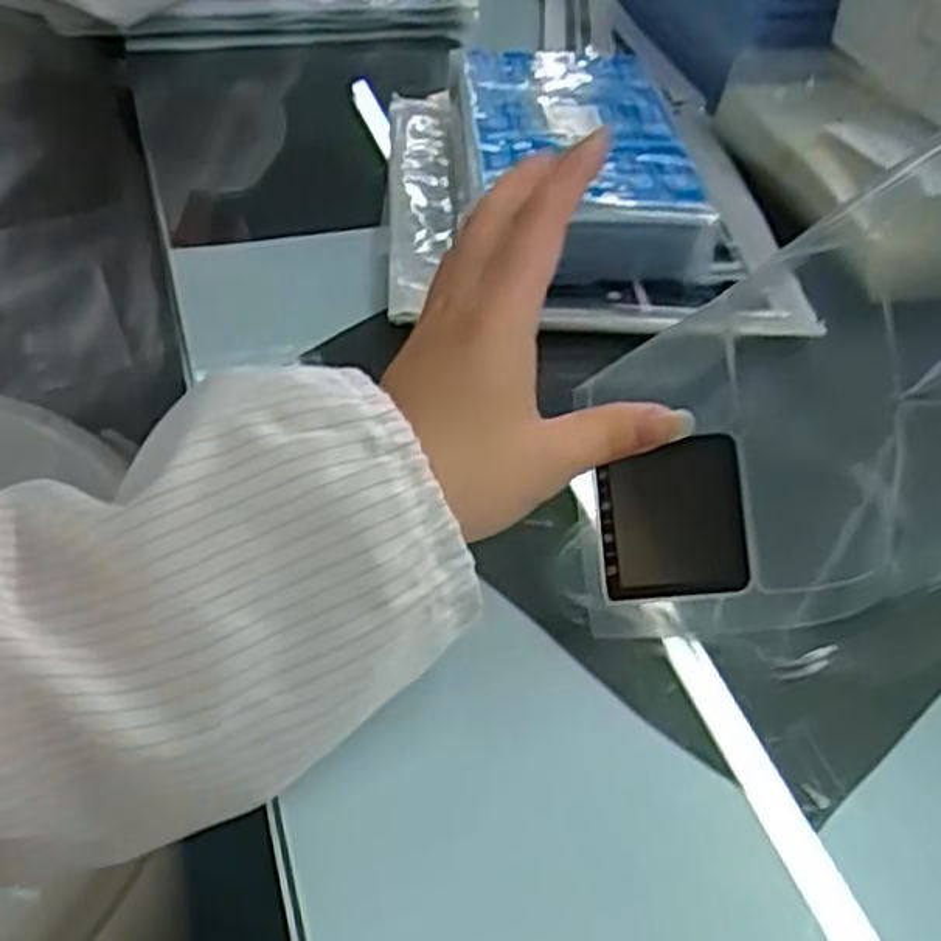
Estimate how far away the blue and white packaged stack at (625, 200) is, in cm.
53.6
